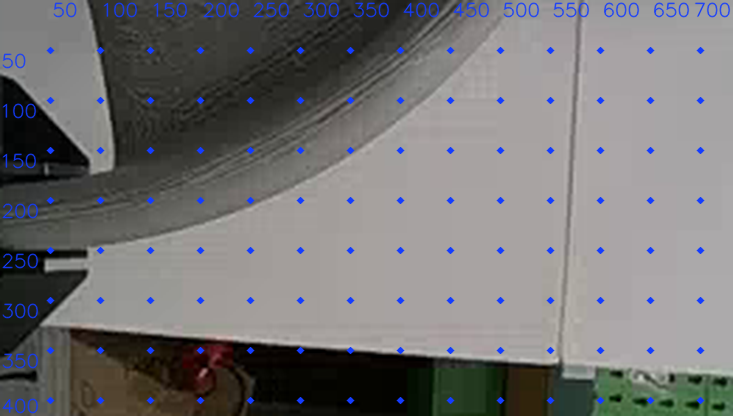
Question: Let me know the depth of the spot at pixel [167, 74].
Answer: ~0.138m

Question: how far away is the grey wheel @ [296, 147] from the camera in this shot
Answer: ~0.117m

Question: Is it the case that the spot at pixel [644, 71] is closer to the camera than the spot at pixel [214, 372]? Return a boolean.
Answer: True

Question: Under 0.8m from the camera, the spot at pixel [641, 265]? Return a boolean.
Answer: True

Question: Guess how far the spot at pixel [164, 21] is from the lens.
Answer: ~0.140m

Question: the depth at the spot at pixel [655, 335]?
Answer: ~0.374m

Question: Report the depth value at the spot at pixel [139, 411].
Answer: ~0.716m

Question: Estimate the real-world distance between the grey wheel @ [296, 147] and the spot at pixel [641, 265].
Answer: ~0.317m

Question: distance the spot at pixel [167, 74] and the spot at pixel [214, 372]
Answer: ~0.753m

